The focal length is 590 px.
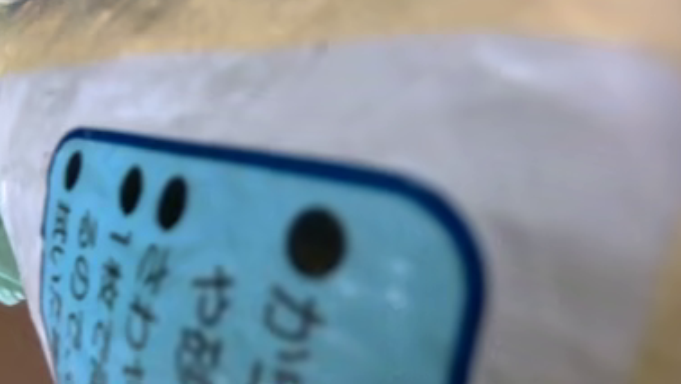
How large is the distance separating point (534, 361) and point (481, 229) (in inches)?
0.46

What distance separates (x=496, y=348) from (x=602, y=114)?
0.070 ft

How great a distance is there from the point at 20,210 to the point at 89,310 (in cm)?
3.1

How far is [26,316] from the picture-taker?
0.167 m

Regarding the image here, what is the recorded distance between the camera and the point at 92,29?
0.285 feet

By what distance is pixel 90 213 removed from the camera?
74 millimetres

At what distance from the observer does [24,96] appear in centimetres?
9.4

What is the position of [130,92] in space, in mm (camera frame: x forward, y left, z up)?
(76, 28, 13)

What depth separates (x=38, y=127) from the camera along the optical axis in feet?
0.290

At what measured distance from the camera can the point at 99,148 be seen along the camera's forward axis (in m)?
0.076

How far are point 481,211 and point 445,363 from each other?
1.3cm

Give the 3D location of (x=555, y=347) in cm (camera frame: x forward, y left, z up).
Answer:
(5.0, -1.8, -1.3)

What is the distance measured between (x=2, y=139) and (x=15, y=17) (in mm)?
26

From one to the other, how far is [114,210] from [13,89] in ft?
0.142

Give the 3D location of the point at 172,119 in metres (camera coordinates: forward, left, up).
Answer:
(0.070, 0.021, 0.009)

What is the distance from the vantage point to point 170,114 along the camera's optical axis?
2.79 inches

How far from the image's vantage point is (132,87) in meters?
0.077

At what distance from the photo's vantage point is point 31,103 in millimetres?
91
